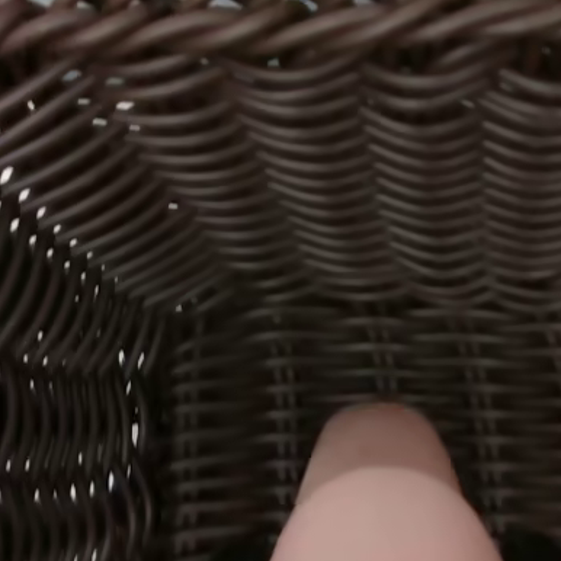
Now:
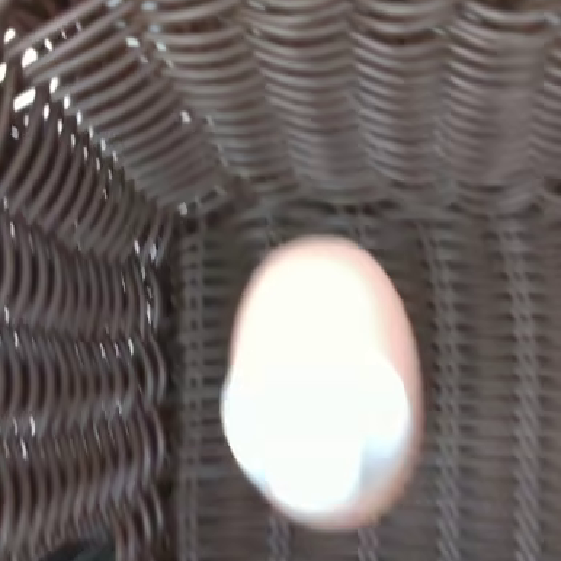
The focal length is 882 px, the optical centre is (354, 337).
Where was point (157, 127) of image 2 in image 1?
[138, 219]
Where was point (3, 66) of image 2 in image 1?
out of view
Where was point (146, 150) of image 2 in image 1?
[126, 245]
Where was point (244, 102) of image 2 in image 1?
[241, 189]
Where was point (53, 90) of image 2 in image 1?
[3, 183]
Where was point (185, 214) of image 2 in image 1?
[179, 312]
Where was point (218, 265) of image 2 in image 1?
[217, 375]
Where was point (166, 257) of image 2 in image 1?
[155, 366]
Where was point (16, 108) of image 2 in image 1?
out of view
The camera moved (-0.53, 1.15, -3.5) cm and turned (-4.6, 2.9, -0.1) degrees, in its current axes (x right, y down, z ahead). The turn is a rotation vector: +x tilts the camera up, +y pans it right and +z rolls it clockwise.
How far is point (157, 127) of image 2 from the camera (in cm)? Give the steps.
Match in image 1: (138, 219)
Lens distortion: small
Corrected for the turn = (138, 219) rotated by (4.6, -2.9, 0.1) degrees = (87, 143)
Parallax in x = 87 - 157 = -70 px
Pixels from centre = 87 - 354 = -267 px
Depth = (focal length * move right - pixels from centre * move ahead) / parallax = (882 * (-0.53) - (-267) * (-3.5)) / (-70) = (-467.46 - 934.5) / (-70) = -1401.96 / (-70) = 20.0 cm
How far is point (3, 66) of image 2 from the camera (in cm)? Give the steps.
Match in image 1: out of view, so can't triangulate
Estimated depth ~ 16.6 cm
